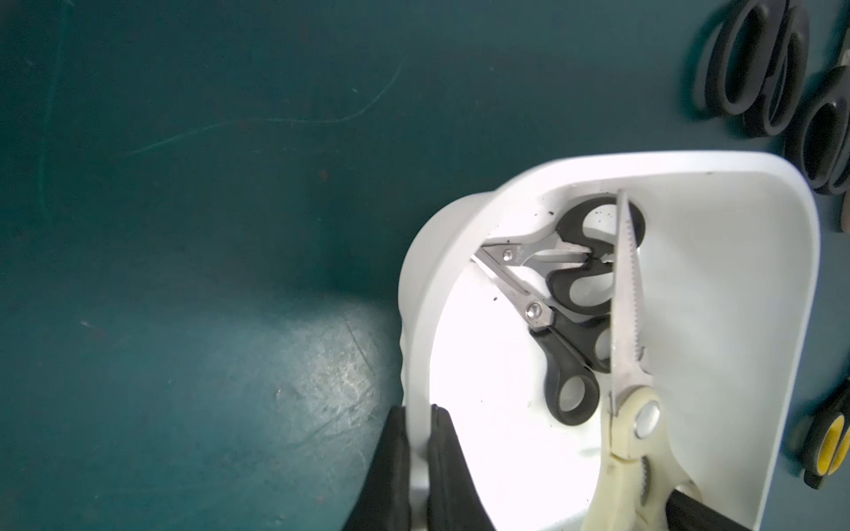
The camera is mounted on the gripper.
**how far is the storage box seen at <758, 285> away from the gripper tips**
approximately 14.5 centimeters

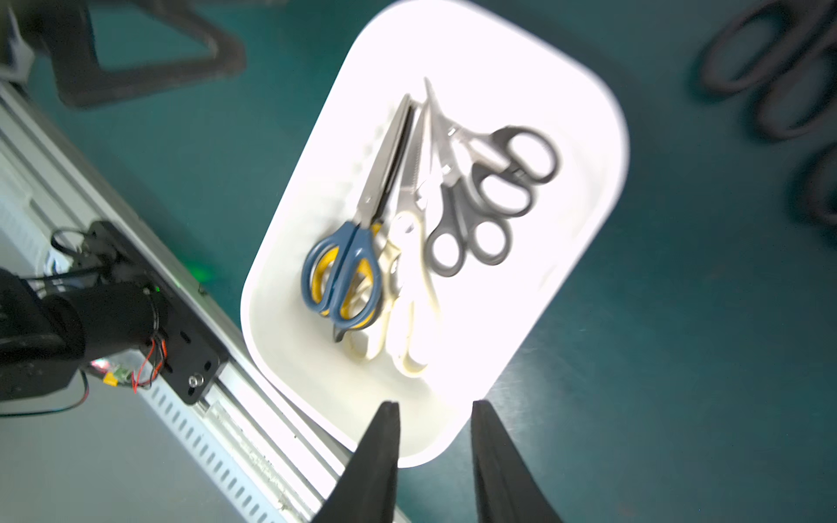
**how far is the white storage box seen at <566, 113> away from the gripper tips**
approximately 19.0 centimeters

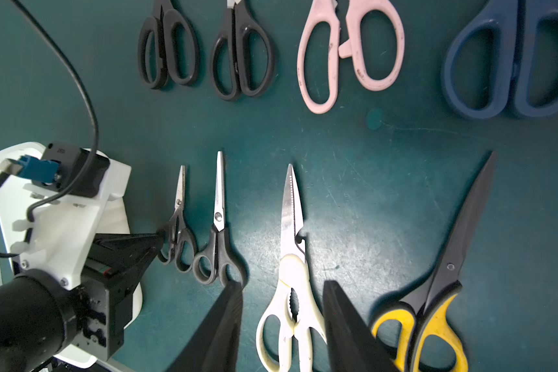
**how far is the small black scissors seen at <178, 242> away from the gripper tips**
approximately 19.6 centimeters

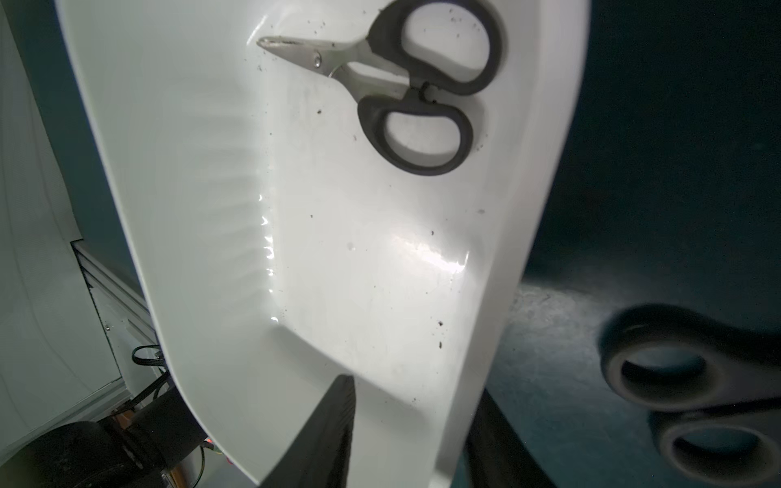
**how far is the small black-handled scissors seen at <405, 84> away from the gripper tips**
approximately 11.1 centimeters

